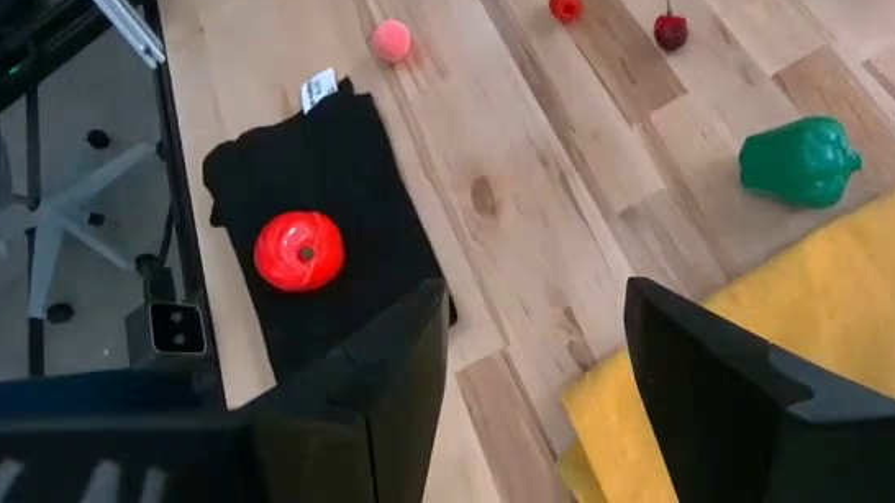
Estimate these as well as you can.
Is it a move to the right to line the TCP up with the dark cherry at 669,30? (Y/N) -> Y.
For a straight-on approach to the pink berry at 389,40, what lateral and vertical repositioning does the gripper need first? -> Left by 9 centimetres, then up by 3 centimetres.
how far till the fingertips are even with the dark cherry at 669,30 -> 27 centimetres.
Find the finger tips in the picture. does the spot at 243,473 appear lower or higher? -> Lower.
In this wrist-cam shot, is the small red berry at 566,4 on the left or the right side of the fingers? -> Right.
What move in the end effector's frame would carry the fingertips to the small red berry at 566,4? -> Right by 4 centimetres, then up by 6 centimetres, then forward by 32 centimetres.
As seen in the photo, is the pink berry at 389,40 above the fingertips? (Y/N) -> Y.
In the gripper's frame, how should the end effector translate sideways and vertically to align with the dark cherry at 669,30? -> Right by 10 centimetres, then up by 4 centimetres.
